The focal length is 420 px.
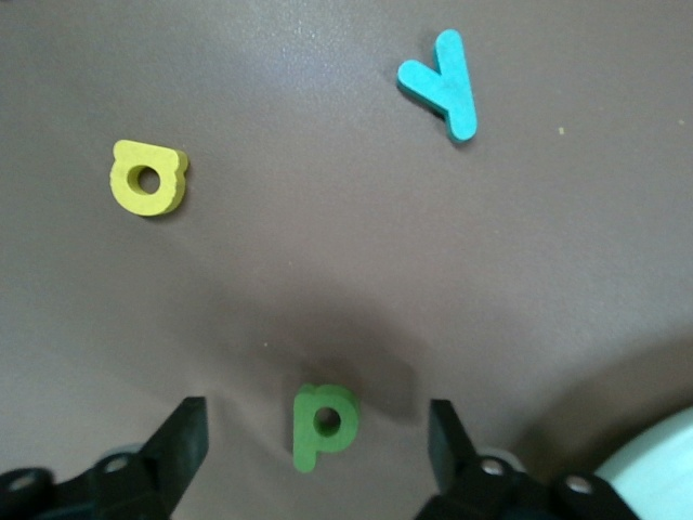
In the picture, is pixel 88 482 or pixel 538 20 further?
pixel 538 20

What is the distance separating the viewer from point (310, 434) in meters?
0.157

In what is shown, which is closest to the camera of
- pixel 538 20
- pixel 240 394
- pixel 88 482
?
pixel 88 482

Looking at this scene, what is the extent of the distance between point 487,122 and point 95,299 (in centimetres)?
16.0

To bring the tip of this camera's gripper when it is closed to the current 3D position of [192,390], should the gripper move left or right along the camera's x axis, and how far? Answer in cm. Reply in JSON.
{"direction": "left", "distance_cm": 5.1}

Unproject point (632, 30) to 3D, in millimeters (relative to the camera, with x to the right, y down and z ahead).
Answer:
(95, -77, 139)

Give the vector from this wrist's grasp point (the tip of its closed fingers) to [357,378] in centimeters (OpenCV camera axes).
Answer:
(1.4, -1.5, -0.4)

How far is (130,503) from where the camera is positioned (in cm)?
9.2

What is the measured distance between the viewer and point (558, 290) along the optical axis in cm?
15.2

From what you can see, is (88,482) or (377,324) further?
(377,324)

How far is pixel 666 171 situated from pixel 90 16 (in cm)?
21.0

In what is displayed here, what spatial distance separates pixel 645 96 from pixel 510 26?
52 mm

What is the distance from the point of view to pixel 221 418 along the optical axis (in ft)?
0.541

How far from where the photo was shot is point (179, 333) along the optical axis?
161mm

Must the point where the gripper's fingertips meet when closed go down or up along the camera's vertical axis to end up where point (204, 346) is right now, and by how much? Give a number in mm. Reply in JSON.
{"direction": "up", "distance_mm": 27}

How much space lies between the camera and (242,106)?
14.8 centimetres

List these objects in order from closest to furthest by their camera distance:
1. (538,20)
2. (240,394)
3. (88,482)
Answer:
(88,482), (538,20), (240,394)

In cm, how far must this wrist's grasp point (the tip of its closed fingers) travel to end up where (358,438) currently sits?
1.7

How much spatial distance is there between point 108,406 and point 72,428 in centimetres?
1.9

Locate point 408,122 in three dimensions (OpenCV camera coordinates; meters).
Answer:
(0.021, -0.049, 0.147)

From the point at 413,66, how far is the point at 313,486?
161mm

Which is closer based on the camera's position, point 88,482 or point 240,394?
point 88,482

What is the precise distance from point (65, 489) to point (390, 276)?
113 millimetres

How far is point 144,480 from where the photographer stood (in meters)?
0.104

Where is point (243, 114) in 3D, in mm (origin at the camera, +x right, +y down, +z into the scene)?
(-38, -52, 149)

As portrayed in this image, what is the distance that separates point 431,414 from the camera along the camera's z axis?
0.474 feet

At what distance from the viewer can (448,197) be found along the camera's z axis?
0.490 feet
